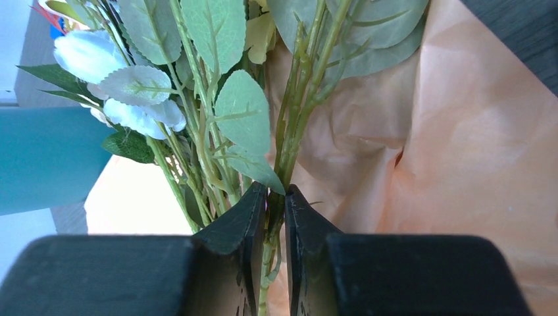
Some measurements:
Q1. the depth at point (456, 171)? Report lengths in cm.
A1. 11.7

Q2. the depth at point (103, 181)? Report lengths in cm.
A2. 28.2

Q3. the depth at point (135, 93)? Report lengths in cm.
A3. 13.4

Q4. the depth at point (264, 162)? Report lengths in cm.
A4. 12.3

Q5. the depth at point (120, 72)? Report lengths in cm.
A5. 13.1

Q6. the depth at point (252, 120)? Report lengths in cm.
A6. 11.6

